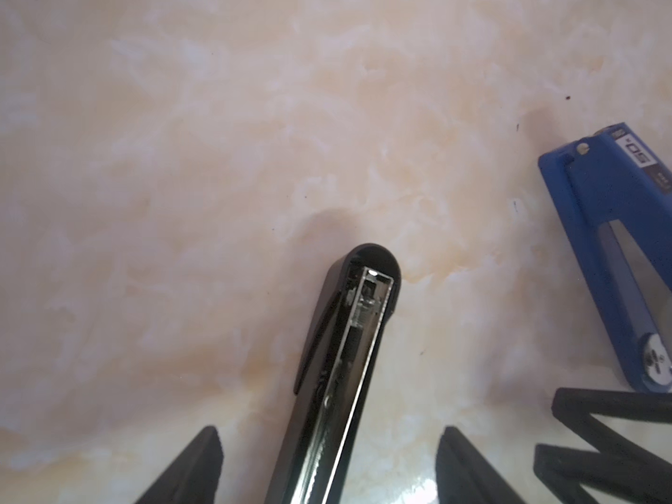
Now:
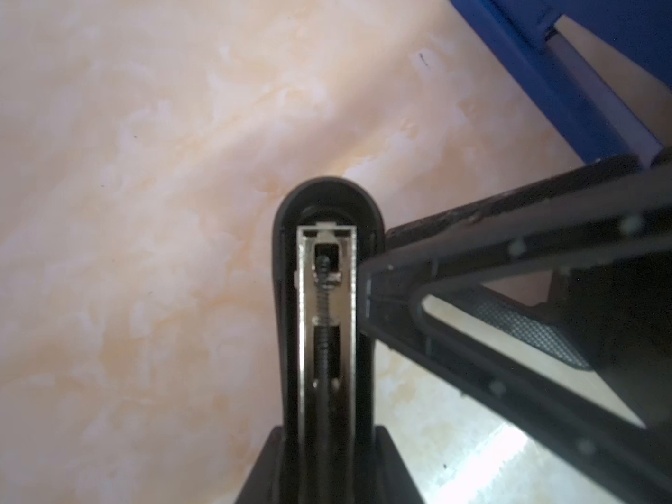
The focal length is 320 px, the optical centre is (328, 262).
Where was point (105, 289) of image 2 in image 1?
[257, 315]
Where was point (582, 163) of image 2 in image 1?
[600, 319]
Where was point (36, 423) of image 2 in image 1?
[178, 416]
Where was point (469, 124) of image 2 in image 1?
[535, 265]
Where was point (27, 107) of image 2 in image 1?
[227, 144]
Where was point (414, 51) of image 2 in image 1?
[510, 198]
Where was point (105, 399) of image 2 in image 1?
[239, 408]
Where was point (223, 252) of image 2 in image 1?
hidden
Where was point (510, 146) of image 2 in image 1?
[557, 289]
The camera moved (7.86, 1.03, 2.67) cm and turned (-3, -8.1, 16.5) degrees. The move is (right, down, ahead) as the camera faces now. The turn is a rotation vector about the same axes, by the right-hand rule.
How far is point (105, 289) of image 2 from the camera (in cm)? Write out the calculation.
Same point in image 1: (257, 315)
Lens distortion: small
Corrected for the turn = (257, 315) rotated by (3, 8.1, -16.5) degrees = (318, 308)
Parallax in x = 318 - 105 = 213 px
Pixels from centre = 318 - 328 = -10 px
Depth = (focal length * move right - pixels from centre * move ahead) / parallax = (320 * 7.86 - (-10) * 2.67) / 213 = (2515.2 - (-26.7)) / 213 = 2541.9 / 213 = 11.9 cm
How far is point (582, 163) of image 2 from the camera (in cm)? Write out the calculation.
Same point in image 1: (600, 319)
Lens distortion: small
Corrected for the turn = (600, 319) rotated by (3, 8.1, -16.5) degrees = (692, 211)
Parallax in x = 692 - 582 = 110 px
Pixels from centre = 692 - 328 = 364 px
Depth = (focal length * move right - pixels from centre * move ahead) / parallax = (320 * 7.86 - 364 * 2.67) / 110 = (2515.2 - 971.88) / 110 = 1543.32 / 110 = 14.0 cm
